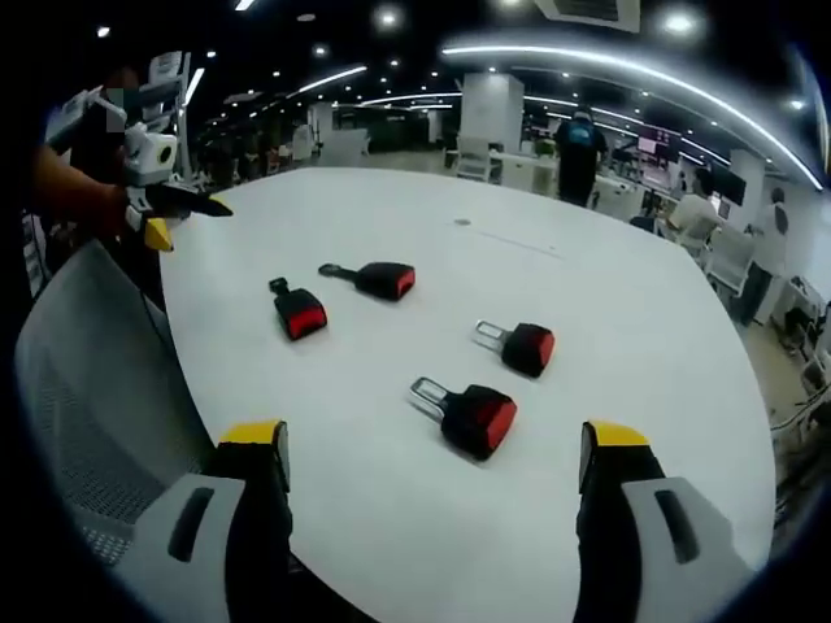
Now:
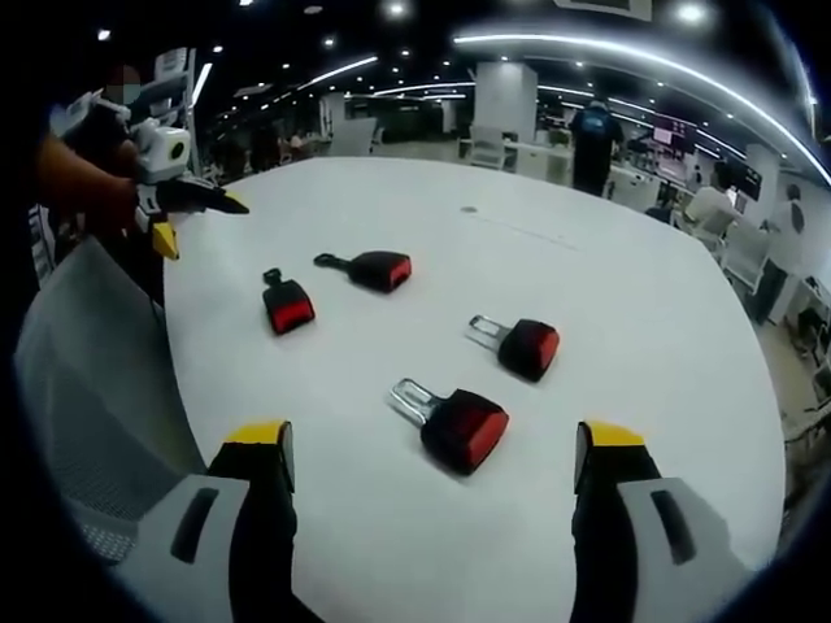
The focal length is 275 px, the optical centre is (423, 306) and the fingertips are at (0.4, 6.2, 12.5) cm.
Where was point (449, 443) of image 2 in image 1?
[469, 430]
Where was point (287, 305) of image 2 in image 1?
[301, 312]
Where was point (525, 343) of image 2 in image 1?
[525, 344]
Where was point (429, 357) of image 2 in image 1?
[438, 358]
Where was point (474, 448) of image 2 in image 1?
[491, 434]
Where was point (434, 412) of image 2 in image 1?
[451, 406]
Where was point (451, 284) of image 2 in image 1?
[452, 293]
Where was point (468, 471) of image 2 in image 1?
[486, 455]
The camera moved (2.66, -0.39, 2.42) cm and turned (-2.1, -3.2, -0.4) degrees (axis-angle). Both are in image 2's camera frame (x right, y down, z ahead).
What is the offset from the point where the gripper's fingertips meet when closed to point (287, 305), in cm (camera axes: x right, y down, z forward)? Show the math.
In image 1: (301, 312)
Lens distortion: too large to triangulate
Depth: about 27.2 cm
Right of the camera: about -14.8 cm
Down from the camera: about -0.1 cm
Offset = (right, down, depth) - fingertips = (-14.8, -0.1, 27.2) - (0.4, 6.2, 12.5) = (-15.2, -6.3, 14.7) cm
Between the fingers? no
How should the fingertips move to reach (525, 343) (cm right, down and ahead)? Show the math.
In image 1: (525, 344)
Lens distortion: too large to triangulate
Depth: about 22.8 cm
Right of the camera: about 8.9 cm
Down from the camera: about 3.2 cm
Offset = (right, down, depth) - fingertips = (8.9, 3.2, 22.8) - (0.4, 6.2, 12.5) = (8.5, -3.0, 10.3) cm
Between the fingers? no
